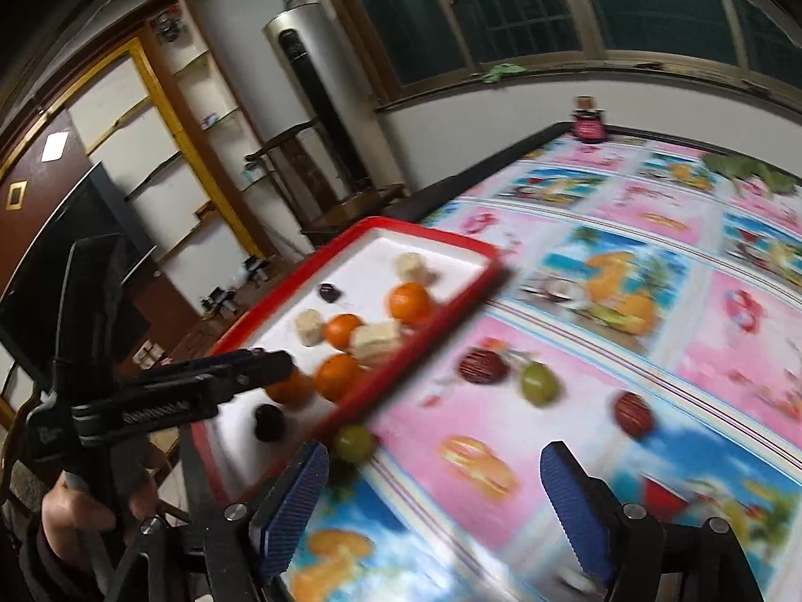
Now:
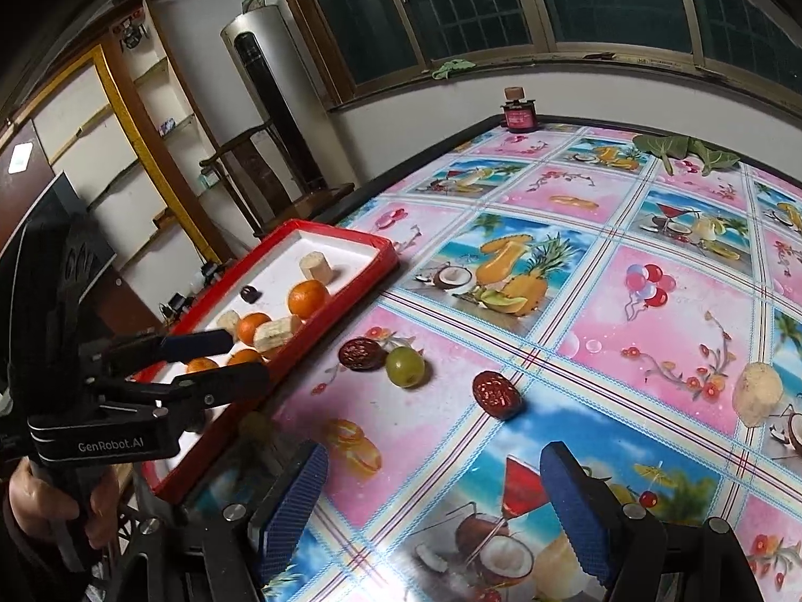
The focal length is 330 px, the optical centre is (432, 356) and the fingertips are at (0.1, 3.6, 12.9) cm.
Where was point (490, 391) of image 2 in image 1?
[626, 410]
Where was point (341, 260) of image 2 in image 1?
[436, 263]
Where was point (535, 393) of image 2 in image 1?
[661, 413]
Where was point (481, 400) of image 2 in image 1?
[616, 419]
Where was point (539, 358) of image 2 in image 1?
[661, 378]
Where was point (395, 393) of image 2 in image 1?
[522, 410]
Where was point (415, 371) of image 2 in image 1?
[548, 387]
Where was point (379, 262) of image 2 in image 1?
[488, 268]
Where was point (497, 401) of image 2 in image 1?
[632, 421]
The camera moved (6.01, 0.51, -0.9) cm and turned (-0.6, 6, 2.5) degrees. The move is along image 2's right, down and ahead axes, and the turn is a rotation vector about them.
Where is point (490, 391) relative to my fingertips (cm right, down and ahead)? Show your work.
Match in image 1: (626, 410)
Lens distortion: too large to triangulate
Estimated depth ~ 16.9 cm
Right of the camera = (x - centre x) * depth / focal length = (490 - 432) * 16.9 / 330 = 3.0 cm
Down from the camera = (y - centre y) * depth / focal length = (391 - 356) * 16.9 / 330 = 1.8 cm
From the fingertips = (right, down, depth) - fingertips = (3.0, 1.8, 16.9) - (0.1, 3.6, 12.9) = (2.9, -1.8, 4.0) cm
Is that point where the fingertips would close? no
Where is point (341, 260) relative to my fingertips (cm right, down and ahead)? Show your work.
Match in image 1: (436, 263)
Lens distortion: too large to triangulate
Estimated depth ~ 32.6 cm
Right of the camera ~ -9.6 cm
Down from the camera ~ -10.1 cm
From the fingertips = (right, down, depth) - fingertips = (-9.6, -10.1, 32.6) - (0.1, 3.6, 12.9) = (-9.7, -13.7, 19.7) cm
Is that point where the fingertips would close? no
